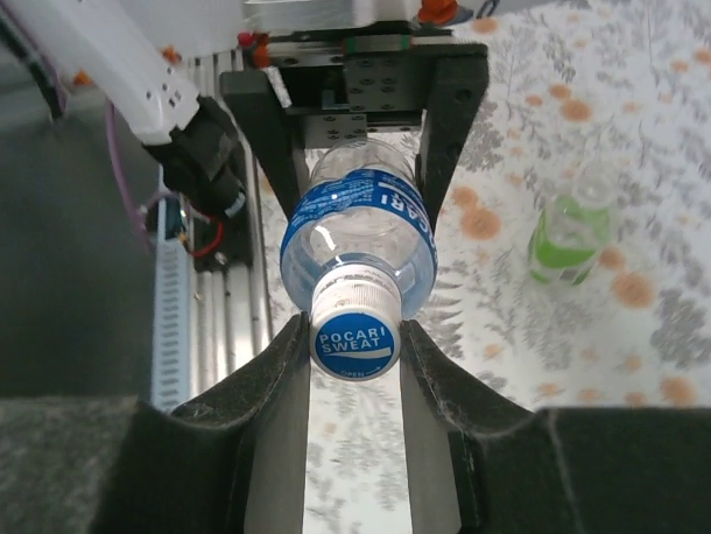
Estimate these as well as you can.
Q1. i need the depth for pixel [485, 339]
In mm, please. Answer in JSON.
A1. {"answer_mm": 465}

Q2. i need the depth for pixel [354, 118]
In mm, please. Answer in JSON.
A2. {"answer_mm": 243}

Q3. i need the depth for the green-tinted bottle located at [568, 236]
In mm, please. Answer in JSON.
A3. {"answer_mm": 392}

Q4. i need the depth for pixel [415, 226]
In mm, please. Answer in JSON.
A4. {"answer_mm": 177}

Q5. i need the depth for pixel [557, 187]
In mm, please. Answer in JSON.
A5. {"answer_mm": 542}

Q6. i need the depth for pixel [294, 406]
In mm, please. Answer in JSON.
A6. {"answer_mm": 78}

